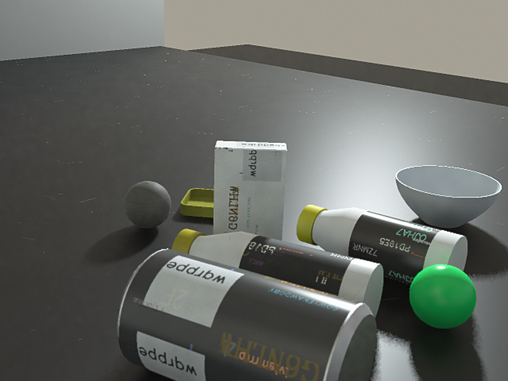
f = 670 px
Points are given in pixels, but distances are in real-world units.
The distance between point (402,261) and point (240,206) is 0.118 metres.
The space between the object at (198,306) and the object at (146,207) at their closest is 0.153 metres.
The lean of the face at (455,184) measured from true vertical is 31°.
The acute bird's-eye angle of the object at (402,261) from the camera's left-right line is 35°.
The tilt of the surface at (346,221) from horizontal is 40°.
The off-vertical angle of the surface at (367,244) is 19°.
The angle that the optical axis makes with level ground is 19°.
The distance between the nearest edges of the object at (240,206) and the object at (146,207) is 0.062 metres.
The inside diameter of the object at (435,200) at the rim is 0.086 metres.
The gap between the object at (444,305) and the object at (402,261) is 0.006 metres.
